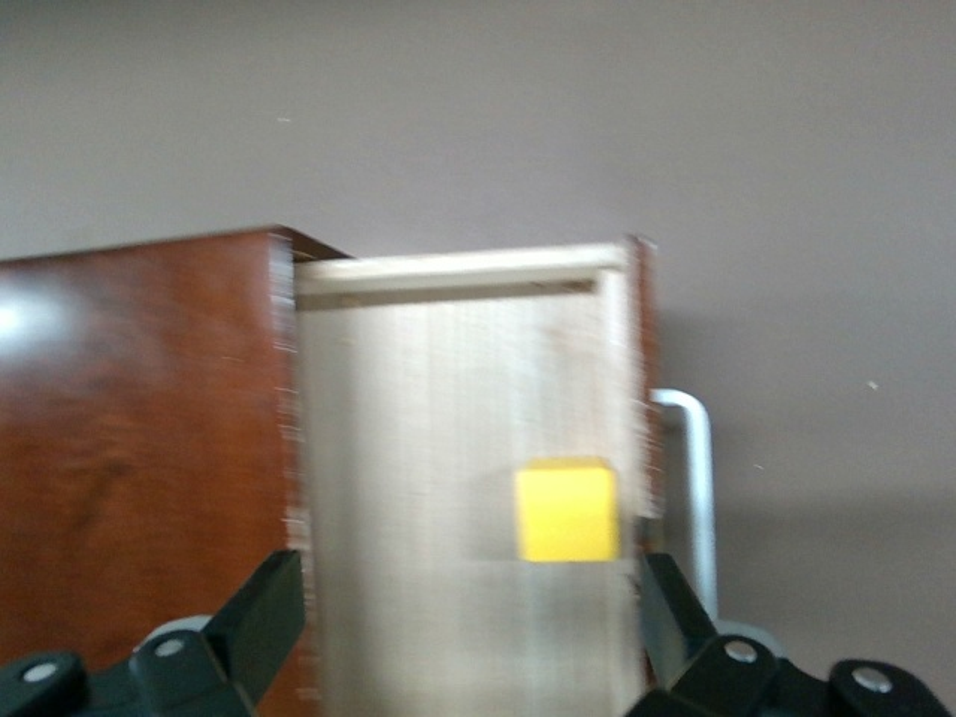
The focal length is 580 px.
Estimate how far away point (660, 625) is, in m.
0.125
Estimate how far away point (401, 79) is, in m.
0.498
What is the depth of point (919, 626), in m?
0.427
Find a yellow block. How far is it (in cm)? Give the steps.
Location: (565, 496)
Opposite edges: (517, 509), (616, 509)
Size in the image = 616 - 517 = 99 px
Actual size ≈ 4.6 cm
Distance = focal length × actual size / size in the image = 580 × 4.6 / 99 = 26.9 cm
